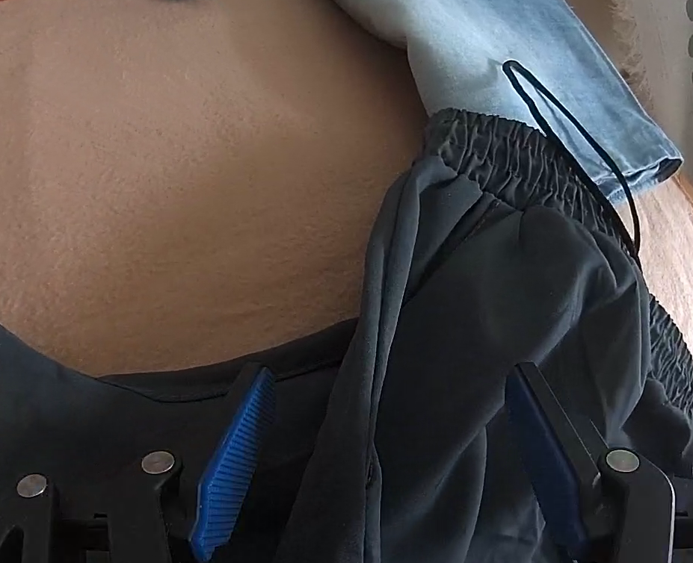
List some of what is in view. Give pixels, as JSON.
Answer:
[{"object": "pants", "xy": [474, 353]}]

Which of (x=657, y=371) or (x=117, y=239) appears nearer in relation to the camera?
(x=117, y=239)

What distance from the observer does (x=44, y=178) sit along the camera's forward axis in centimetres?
15.3

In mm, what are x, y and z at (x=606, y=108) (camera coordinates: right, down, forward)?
(196, -130, 288)

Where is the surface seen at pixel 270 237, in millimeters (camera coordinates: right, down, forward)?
(-31, -17, 180)

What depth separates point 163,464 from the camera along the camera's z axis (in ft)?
0.228

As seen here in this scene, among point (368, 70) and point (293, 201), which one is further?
point (368, 70)

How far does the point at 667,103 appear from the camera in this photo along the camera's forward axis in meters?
0.441

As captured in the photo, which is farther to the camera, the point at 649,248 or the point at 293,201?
the point at 649,248

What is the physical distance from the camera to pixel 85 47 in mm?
188

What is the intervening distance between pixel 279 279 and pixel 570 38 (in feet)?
1.098

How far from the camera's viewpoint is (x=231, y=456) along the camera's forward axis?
0.251 ft

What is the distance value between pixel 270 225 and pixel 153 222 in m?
0.048

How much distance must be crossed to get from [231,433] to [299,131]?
0.167 m

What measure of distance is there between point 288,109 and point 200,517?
198mm

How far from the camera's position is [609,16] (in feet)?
1.492

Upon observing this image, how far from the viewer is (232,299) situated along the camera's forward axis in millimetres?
163

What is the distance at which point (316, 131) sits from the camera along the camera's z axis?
21.7 centimetres
